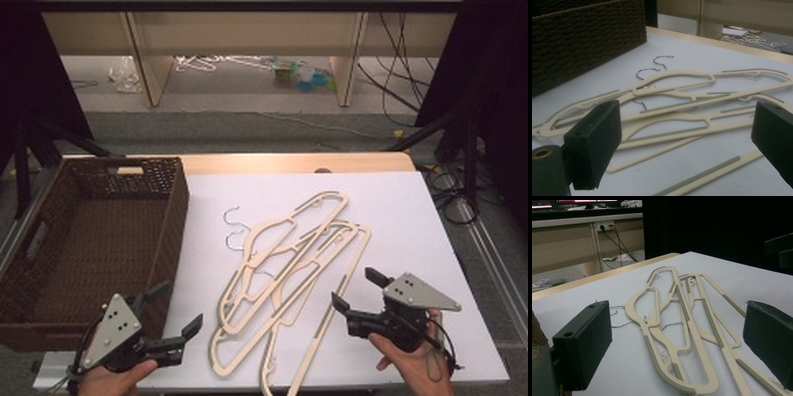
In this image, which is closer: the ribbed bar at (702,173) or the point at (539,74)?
ribbed bar at (702,173)
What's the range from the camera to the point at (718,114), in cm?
26.9
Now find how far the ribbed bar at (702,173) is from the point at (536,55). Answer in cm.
32.9
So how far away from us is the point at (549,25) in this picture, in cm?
31.5
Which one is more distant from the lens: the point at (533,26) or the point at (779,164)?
point at (533,26)
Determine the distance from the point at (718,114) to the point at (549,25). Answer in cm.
32.3
